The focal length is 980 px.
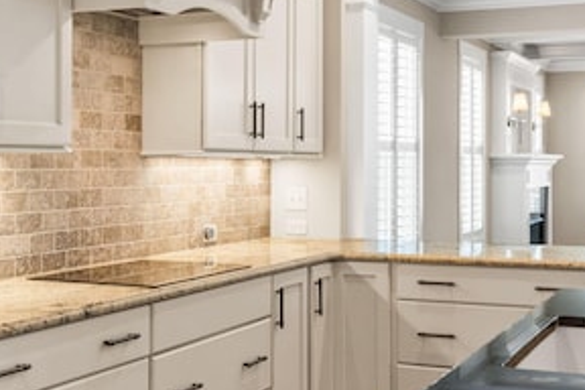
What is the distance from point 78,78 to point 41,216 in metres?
0.53

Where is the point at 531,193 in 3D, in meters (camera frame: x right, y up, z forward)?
(2.49, 0.01, 10.26)

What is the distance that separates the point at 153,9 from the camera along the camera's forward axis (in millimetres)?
3266

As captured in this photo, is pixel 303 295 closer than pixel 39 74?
No

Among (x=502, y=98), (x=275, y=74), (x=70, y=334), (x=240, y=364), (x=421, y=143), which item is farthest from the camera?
(x=502, y=98)

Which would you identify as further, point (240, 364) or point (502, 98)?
point (502, 98)

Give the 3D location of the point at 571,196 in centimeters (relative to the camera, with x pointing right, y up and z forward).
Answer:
(357, -1, 1258)

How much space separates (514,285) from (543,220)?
7648mm

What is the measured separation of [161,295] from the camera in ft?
10.1

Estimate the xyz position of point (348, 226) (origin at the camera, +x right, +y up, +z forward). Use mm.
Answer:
(292, -164, 5147)

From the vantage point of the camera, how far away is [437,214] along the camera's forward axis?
25.8 feet

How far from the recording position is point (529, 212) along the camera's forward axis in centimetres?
968

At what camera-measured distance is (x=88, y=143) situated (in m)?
3.70

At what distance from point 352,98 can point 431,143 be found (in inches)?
110

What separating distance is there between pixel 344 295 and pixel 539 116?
24.9 feet

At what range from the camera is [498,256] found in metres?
4.30

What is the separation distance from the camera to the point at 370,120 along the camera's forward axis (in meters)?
5.40

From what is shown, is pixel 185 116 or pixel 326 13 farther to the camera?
pixel 326 13

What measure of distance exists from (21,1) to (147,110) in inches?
42.4

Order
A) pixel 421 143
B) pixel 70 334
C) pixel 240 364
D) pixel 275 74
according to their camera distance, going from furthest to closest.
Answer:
pixel 421 143 → pixel 275 74 → pixel 240 364 → pixel 70 334

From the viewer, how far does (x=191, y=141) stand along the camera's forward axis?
3961mm

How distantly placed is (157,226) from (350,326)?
40.3 inches

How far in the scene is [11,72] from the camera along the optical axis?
2.92m
